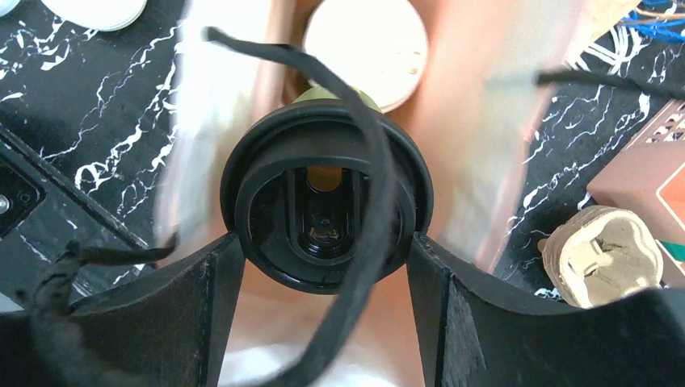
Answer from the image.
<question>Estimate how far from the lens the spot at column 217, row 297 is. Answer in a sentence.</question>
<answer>The estimated depth of the spot at column 217, row 297 from the camera is 11.5 centimeters.</answer>
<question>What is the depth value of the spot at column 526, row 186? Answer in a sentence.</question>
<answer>From the lens, the spot at column 526, row 186 is about 42.2 centimeters away.</answer>
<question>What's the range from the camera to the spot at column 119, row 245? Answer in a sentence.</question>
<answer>Relative to the camera, the spot at column 119, row 245 sits at a depth of 37.5 centimeters.</answer>
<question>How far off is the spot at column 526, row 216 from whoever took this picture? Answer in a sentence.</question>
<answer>The depth of the spot at column 526, row 216 is 42.6 centimeters.</answer>
